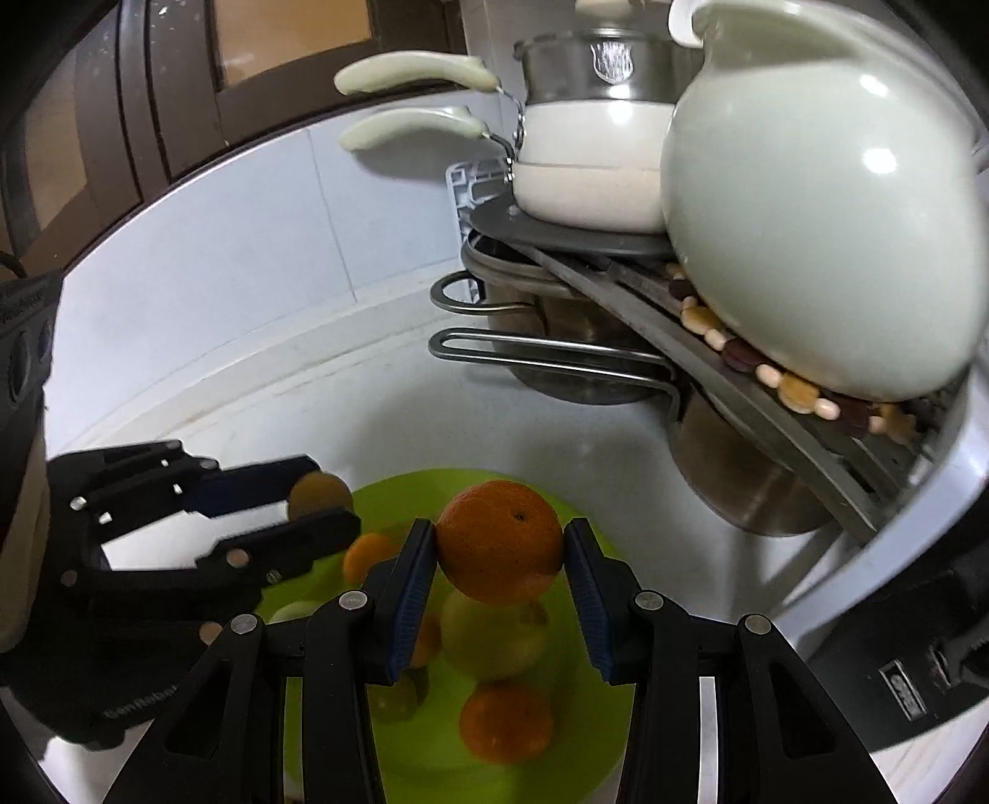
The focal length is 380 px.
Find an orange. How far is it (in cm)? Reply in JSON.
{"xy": [499, 542], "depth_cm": 10.5}
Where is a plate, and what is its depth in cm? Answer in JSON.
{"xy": [594, 743], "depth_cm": 12.2}
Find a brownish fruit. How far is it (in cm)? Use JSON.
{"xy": [317, 492], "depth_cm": 13.4}
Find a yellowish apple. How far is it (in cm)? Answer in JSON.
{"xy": [495, 637], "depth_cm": 13.9}
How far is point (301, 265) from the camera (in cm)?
32.3
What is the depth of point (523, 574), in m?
0.10
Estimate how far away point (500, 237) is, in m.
0.23
